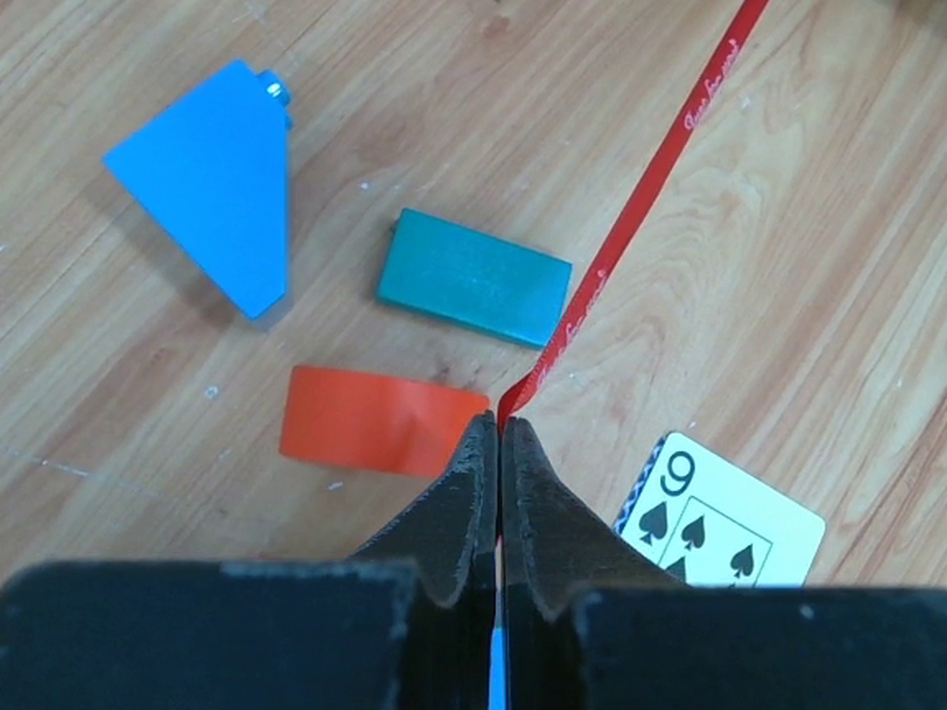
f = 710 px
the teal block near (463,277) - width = 2.5 centimetres
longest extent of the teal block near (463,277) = 4.9 centimetres
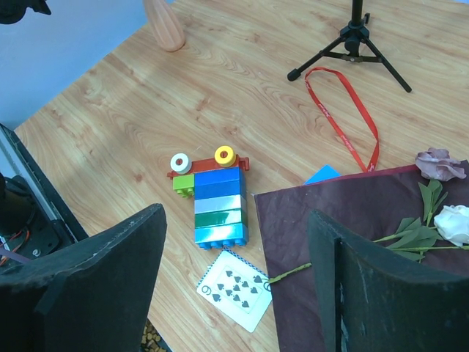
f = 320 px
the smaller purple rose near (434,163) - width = 5.2 centimetres
